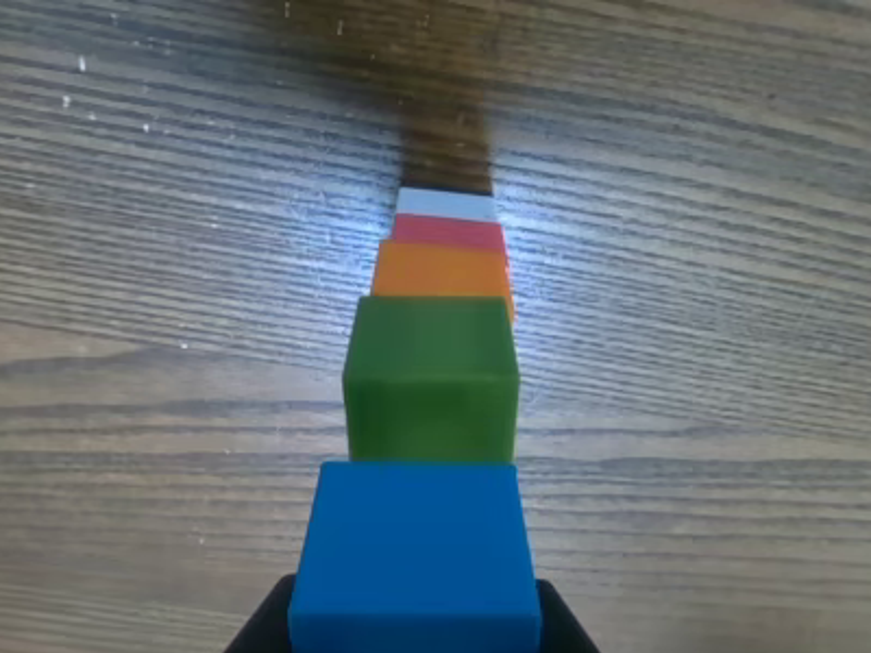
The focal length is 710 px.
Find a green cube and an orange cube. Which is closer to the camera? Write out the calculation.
Green cube: at (430, 379), depth ≈ 10.1 cm
Orange cube: at (421, 270), depth ≈ 13.1 cm
Compare the depths: 10.1 < 13.1
Closer to the camera: green cube
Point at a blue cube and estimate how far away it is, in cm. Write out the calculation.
Position in the image: (416, 601)
Opposite edges: (290, 614), (538, 619)
Apparent span = √((538 - 290)² + (619 - 614)²) = 248 px
Real span ≈ 2.5 cm
Distance = focal length · real span / apparent span = 710 · 2.5 / 248 = 7.2 cm
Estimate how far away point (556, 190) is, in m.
0.19
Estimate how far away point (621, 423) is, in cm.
23.0
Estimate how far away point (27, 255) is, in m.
0.20
